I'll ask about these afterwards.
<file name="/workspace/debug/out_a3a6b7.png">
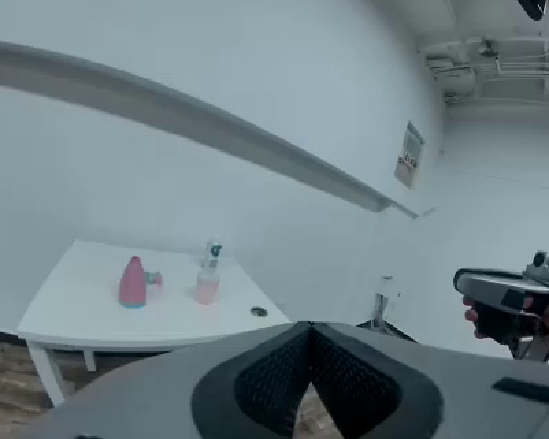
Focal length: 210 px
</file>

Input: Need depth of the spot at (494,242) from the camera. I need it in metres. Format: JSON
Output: {"estimate_m": 1.36}
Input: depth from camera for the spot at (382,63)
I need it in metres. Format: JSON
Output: {"estimate_m": 1.26}
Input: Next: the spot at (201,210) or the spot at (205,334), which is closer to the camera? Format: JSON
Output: {"estimate": "spot at (205,334)"}
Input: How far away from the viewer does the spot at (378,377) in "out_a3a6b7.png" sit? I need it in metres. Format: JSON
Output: {"estimate_m": 0.06}
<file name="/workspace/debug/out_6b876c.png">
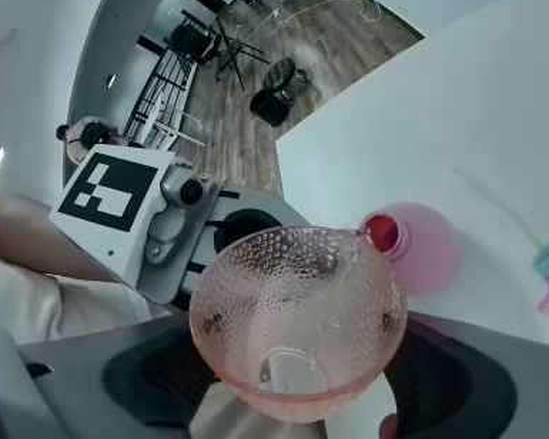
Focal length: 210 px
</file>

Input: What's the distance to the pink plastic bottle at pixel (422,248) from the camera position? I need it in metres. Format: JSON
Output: {"estimate_m": 0.11}
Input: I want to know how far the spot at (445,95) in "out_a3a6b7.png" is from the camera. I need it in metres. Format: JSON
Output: {"estimate_m": 1.82}
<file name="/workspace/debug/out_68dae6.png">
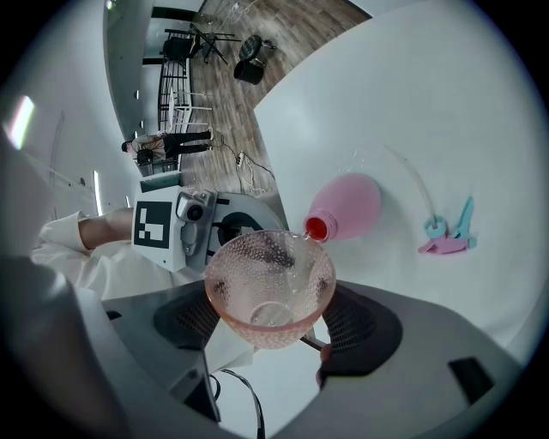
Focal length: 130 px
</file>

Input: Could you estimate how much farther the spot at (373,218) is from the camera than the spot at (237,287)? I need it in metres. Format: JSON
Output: {"estimate_m": 0.04}
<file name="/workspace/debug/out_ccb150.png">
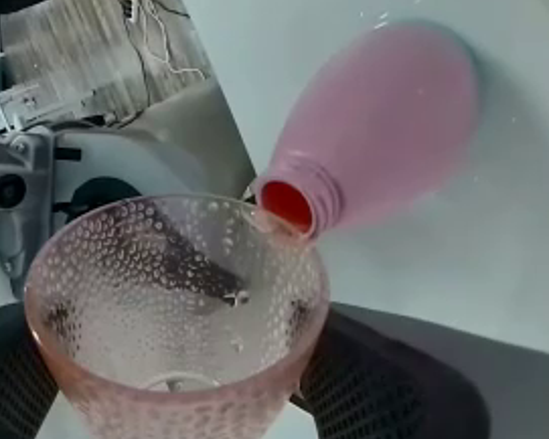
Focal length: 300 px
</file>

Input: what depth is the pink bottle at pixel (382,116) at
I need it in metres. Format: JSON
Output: {"estimate_m": 0.11}
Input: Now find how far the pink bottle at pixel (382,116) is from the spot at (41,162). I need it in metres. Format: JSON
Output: {"estimate_m": 0.15}
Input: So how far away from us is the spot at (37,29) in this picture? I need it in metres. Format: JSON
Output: {"estimate_m": 1.95}
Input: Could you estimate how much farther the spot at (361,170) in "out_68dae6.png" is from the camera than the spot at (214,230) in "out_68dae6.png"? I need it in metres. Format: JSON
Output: {"estimate_m": 0.06}
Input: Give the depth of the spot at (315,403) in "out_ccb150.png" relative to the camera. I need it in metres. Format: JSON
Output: {"estimate_m": 0.09}
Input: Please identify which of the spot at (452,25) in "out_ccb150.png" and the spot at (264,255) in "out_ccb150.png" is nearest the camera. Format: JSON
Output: {"estimate": "spot at (264,255) in \"out_ccb150.png\""}
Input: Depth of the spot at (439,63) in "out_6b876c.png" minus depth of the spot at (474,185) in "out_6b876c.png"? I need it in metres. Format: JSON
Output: {"estimate_m": 0.04}
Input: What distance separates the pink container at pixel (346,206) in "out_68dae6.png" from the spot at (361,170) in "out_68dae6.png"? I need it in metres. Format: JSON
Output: {"estimate_m": 0.12}
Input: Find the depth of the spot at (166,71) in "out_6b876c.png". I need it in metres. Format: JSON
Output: {"estimate_m": 3.76}
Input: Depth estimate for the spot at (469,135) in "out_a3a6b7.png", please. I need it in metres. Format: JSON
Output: {"estimate_m": 1.71}
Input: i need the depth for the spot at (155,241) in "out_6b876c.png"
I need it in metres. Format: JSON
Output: {"estimate_m": 0.12}
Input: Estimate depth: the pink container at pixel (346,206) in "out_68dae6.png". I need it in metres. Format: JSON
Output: {"estimate_m": 0.11}
